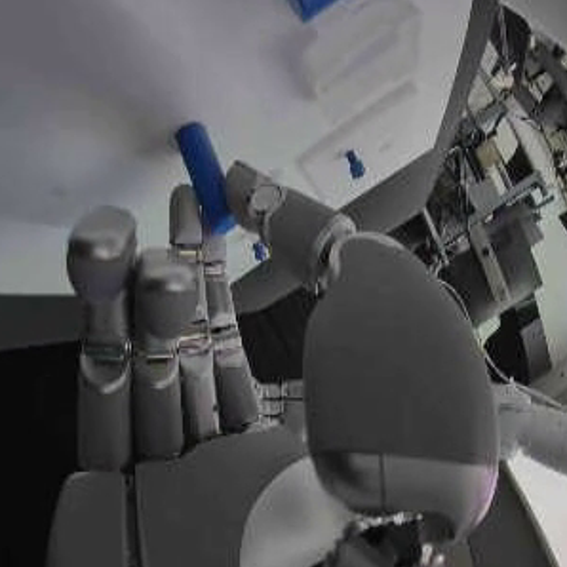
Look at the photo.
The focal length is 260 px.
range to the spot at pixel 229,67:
4 inches
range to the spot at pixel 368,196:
15 inches
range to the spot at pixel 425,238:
52 inches
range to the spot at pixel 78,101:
3 inches
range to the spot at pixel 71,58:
2 inches
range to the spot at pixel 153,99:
4 inches
